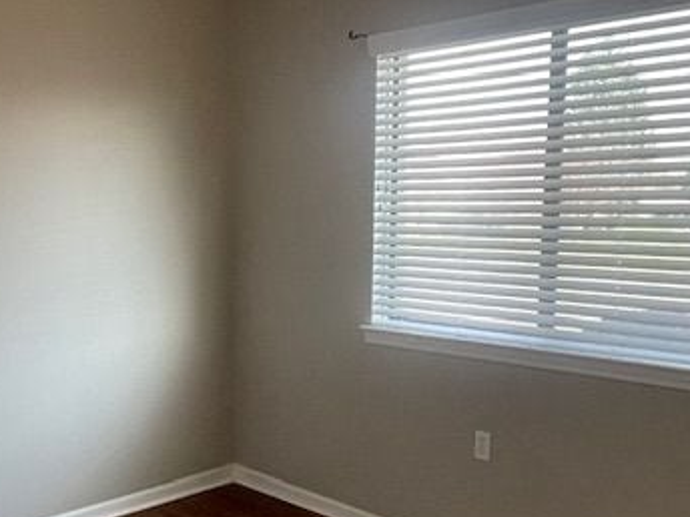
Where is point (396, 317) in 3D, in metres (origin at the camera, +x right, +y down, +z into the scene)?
(0.21, 0.25, 3.24)

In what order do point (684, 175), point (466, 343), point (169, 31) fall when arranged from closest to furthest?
point (684, 175) → point (466, 343) → point (169, 31)

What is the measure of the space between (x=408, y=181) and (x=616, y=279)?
921 mm

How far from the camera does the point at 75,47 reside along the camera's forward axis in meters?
3.17

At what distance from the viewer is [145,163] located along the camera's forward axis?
3.45m

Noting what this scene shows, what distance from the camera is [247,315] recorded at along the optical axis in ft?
12.4

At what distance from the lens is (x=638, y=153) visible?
8.34 feet

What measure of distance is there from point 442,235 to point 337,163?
599 millimetres

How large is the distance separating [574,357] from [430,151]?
0.96 m

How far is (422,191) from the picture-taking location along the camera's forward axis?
3.12 m

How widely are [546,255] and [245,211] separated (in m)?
1.55

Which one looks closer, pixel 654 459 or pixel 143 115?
pixel 654 459

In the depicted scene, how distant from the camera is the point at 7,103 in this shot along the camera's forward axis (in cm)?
297

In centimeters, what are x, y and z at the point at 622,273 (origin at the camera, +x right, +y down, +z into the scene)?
(89, 5, 258)

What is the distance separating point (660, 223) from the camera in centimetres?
251

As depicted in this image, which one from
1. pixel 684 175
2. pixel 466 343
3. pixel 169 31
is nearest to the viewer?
pixel 684 175

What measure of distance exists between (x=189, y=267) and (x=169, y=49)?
0.99 meters

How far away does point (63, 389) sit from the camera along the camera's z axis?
3.18 metres

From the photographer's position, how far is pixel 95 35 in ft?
10.6

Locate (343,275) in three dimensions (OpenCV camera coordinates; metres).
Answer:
(-0.01, 0.08, 3.37)

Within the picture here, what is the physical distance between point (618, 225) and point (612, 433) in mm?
685

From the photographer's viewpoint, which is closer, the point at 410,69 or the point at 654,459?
the point at 654,459

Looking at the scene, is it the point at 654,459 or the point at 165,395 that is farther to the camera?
the point at 165,395
